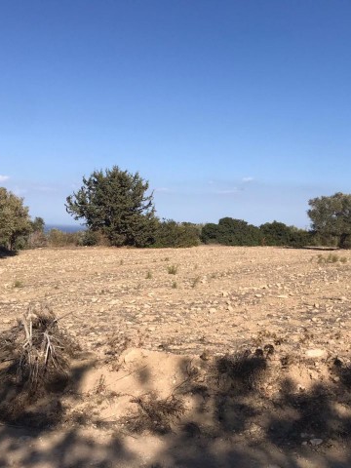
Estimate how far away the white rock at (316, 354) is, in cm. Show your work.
Opposite edges: (304, 353), (328, 354)
Actual size ≈ 28.3 cm
Apparent size = sqrt((328 - 304)^2 + (354 - 353)^2) = 24 px
Focal length ≈ 430 px
Distance from the camera = focal length * actual size / apparent size = 430 * 28.3 / 24 = 507.0 cm
